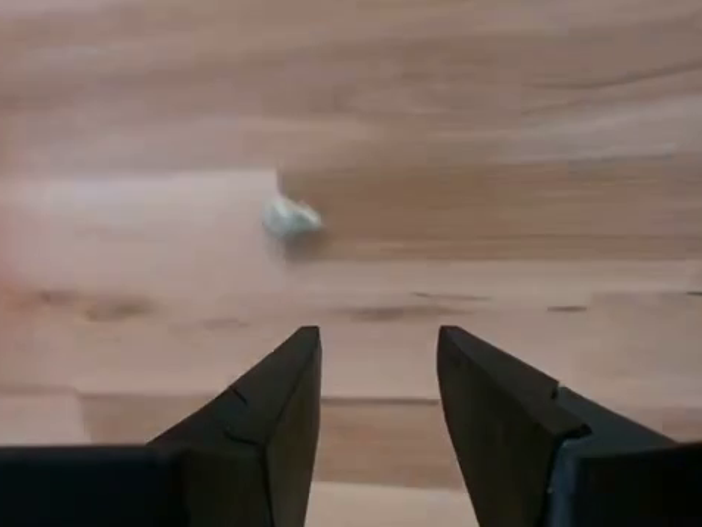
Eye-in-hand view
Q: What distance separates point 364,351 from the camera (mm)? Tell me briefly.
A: Point 364,351 sits about 176 mm away.
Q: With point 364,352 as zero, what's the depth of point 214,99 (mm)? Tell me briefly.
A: Roughly -24 mm.
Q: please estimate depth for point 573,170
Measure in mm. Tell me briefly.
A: About 142 mm from the camera.
